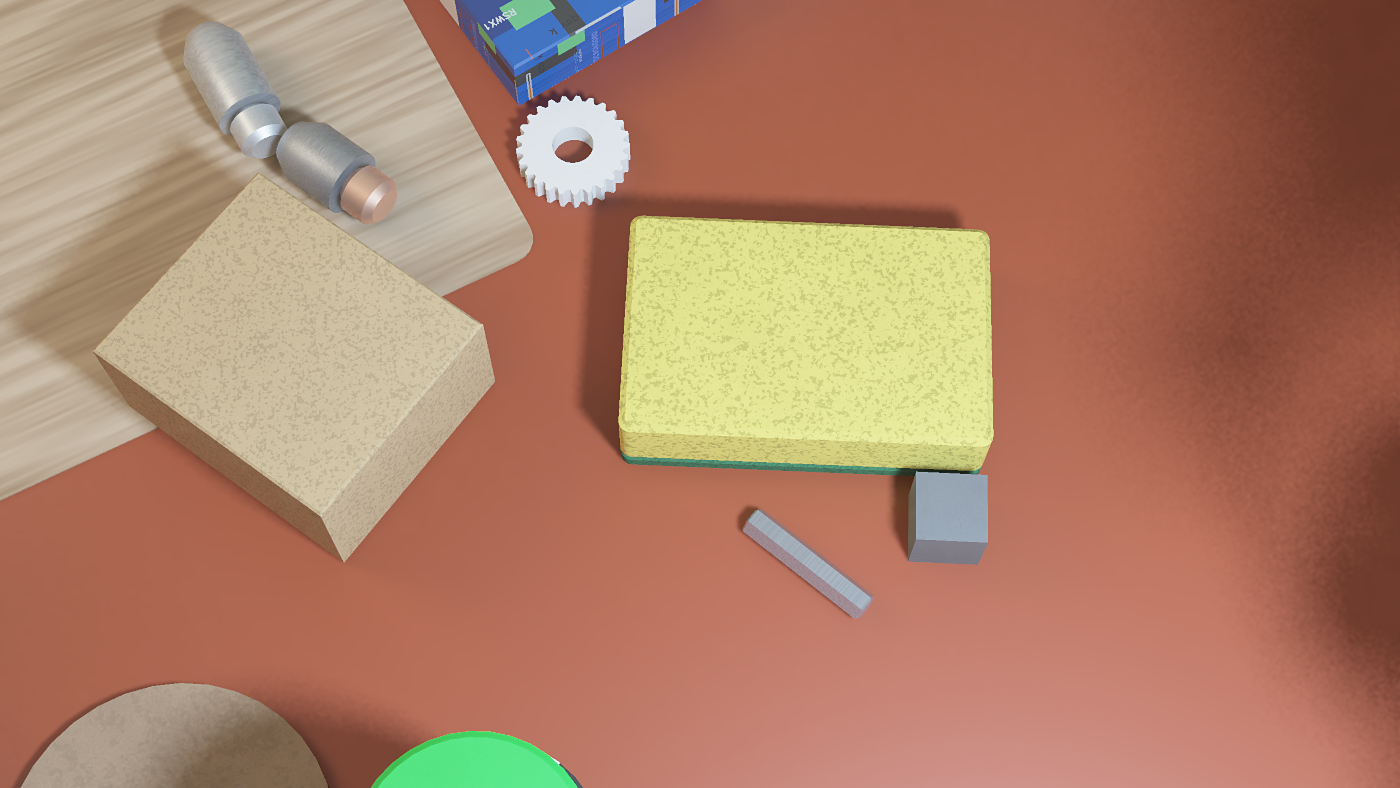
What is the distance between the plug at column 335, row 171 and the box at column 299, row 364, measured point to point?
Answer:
82 millimetres
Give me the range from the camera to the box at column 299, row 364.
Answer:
586 millimetres
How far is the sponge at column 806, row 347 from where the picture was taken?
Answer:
606 millimetres
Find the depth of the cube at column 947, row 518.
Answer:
595 millimetres
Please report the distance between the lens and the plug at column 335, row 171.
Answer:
637 millimetres
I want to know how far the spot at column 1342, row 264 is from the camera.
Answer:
654 millimetres
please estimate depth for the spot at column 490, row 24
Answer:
658 millimetres
